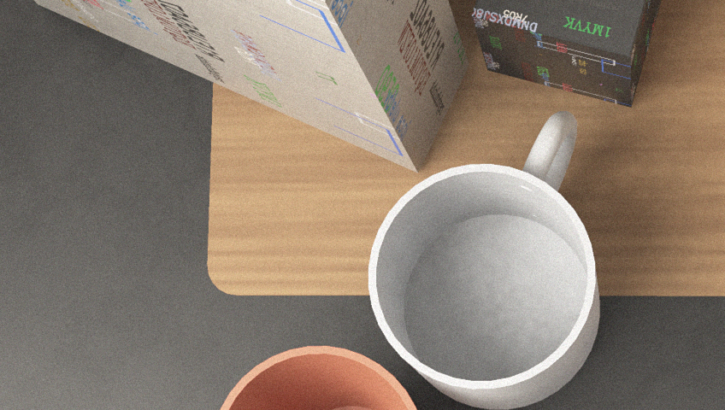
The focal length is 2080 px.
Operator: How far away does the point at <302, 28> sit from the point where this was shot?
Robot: ~707mm.
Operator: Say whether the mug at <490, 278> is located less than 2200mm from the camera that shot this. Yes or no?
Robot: Yes.
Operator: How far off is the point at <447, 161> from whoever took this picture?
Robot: ~921mm.
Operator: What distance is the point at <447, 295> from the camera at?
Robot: ~906mm.
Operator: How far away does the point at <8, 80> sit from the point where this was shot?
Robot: ~955mm.
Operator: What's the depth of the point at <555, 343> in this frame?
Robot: ~897mm.
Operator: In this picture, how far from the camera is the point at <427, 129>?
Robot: ~896mm.
